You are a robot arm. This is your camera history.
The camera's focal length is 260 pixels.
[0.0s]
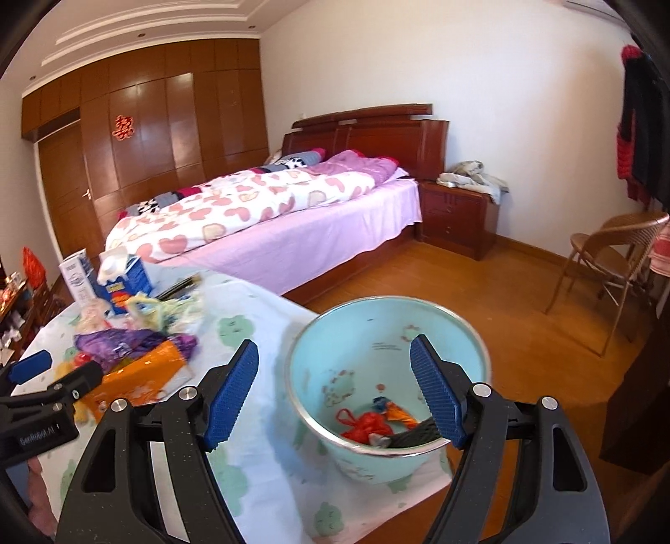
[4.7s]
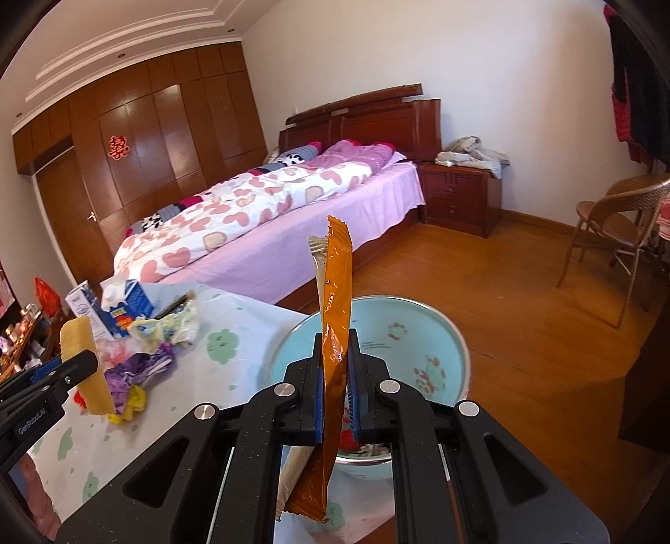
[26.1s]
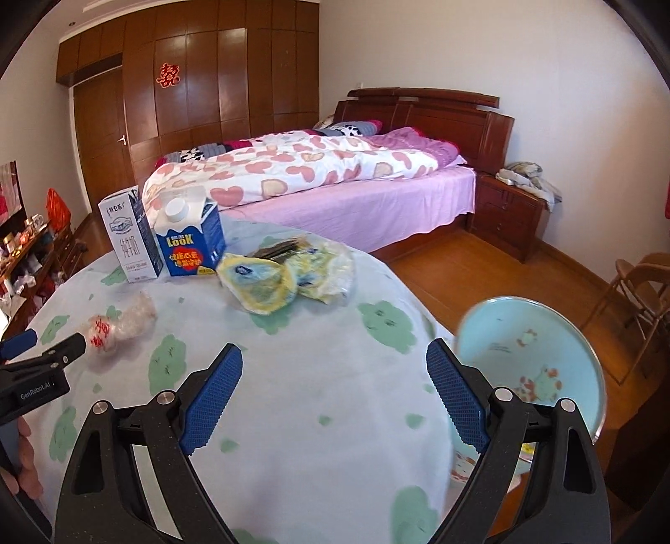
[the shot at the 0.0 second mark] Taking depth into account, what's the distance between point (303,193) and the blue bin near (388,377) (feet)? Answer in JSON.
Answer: {"answer_ft": 3}
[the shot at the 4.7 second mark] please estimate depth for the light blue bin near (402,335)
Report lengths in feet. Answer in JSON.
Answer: {"answer_ft": 1}
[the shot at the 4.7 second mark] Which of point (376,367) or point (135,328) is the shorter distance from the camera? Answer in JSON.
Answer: {"answer": "point (376,367)"}
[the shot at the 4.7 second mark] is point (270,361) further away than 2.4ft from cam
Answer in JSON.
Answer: {"answer": false}
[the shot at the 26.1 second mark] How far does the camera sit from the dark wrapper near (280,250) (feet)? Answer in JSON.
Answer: {"answer_ft": 1}
